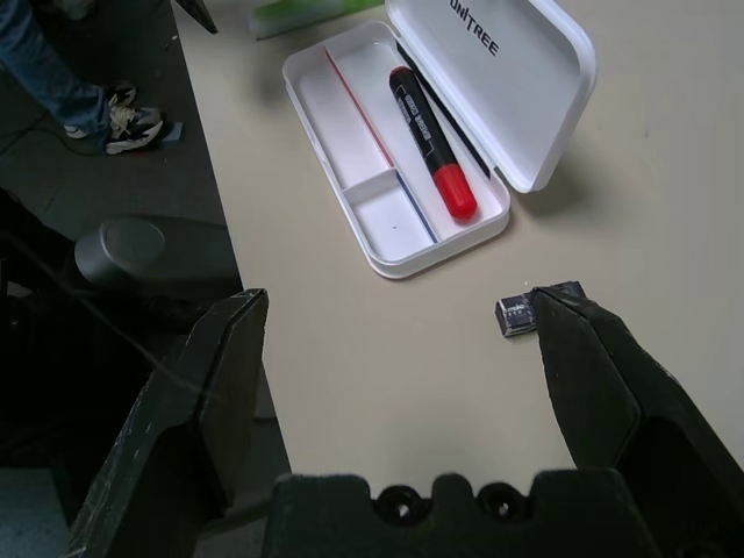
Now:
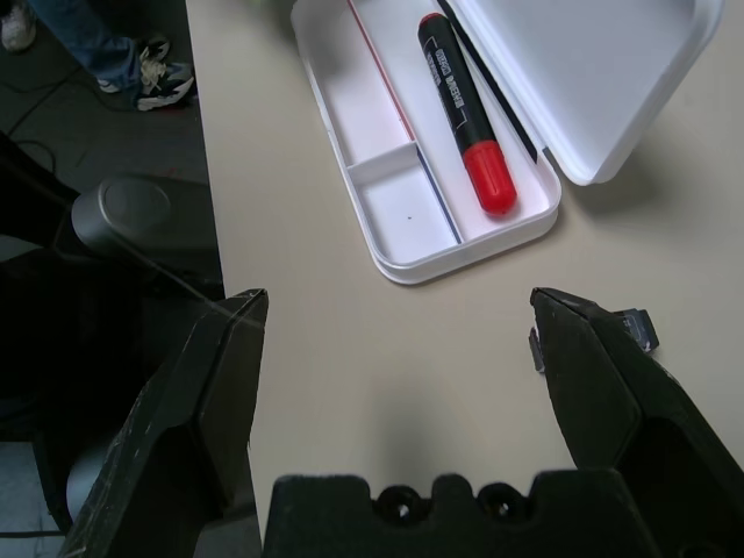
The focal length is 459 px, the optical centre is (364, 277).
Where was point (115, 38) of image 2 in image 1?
[85, 86]
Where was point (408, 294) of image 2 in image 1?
[397, 287]
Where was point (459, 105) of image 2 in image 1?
[427, 137]
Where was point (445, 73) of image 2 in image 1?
[414, 114]
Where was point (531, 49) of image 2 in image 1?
[479, 93]
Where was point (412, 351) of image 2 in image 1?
[405, 329]
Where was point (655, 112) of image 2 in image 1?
[567, 137]
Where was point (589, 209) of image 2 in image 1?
[532, 211]
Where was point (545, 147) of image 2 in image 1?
[495, 166]
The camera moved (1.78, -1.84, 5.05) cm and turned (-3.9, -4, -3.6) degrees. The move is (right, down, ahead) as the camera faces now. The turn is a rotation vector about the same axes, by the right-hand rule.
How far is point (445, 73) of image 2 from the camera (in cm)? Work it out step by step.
Match in image 1: (414, 114)
Lens distortion: small
Corrected for the turn = (414, 114) rotated by (3.9, 4, 3.6) degrees = (460, 81)
Disparity in x = 460 - 445 = 15 px
Pixels from centre = 460 - 364 = 96 px
Depth = (focal length · move right - pixels from centre · move ahead) / disparity = (459 · 1.78 - 96 · 5.05) / 15 = (817.02 - 484.8) / 15 = 332.22 / 15 = 22.1 cm
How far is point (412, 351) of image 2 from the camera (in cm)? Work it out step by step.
Match in image 1: (405, 329)
Lens distortion: small
Corrected for the turn = (405, 329) rotated by (3.9, 4, 3.6) degrees = (435, 301)
Disparity in y = 301 - 351 = -50 px
Pixels from centre = 301 - 277 = 24 px
Depth = (focal length · move down - pixels from centre · move ahead) / disparity = (459 · (-1.84) - 24 · 5.05) / (-50) = (-844.56 - 121.2) / (-50) = -965.76 / (-50) = 19.3 cm
